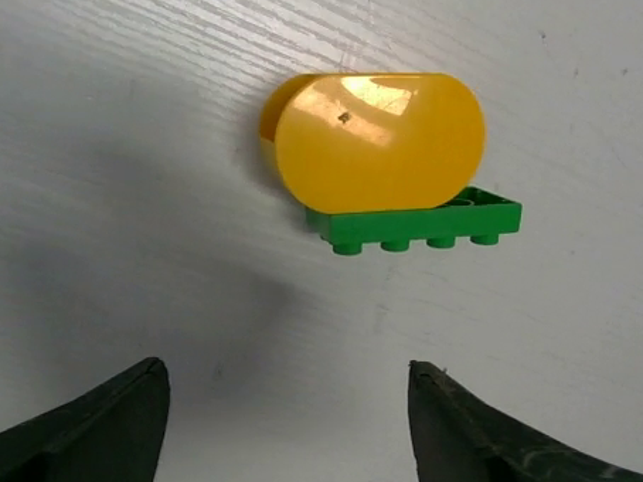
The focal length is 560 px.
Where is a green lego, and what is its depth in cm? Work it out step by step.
Pixel: (479, 216)
Endpoints: (313, 229), (520, 212)
Size in pixels = sqrt((520 - 313)^2 + (229 - 212)^2) = 208 px
Physical size ≈ 6.6 cm
Depth = focal length * physical size / size in pixels = 560 * 6.6 / 208 = 17.8 cm
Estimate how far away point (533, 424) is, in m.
0.256
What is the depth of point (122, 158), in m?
0.173
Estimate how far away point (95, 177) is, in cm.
17.3
